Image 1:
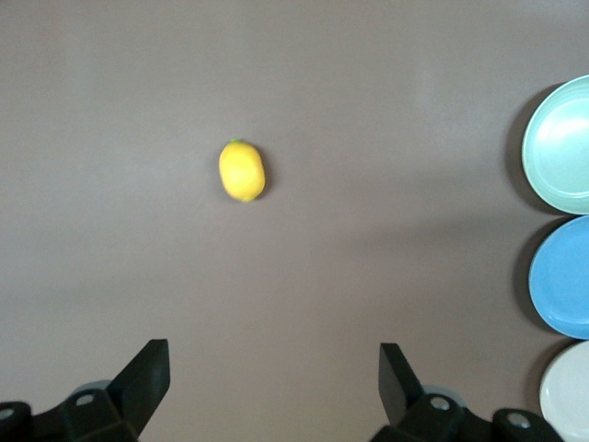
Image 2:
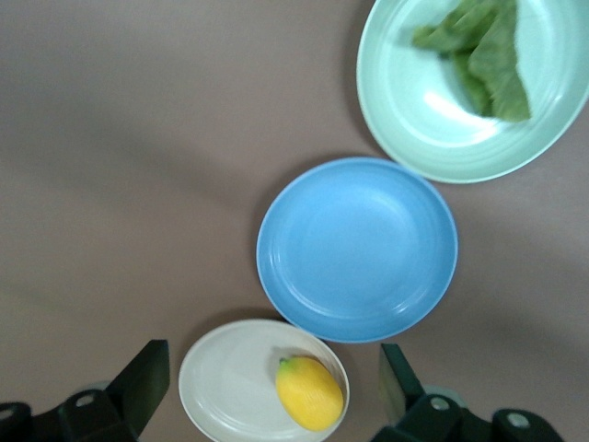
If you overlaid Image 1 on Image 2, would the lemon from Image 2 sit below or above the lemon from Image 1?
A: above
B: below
B: below
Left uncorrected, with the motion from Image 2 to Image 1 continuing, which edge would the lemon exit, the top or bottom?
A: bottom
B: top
B: top
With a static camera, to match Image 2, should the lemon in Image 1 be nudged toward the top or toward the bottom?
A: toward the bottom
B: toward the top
A: toward the bottom
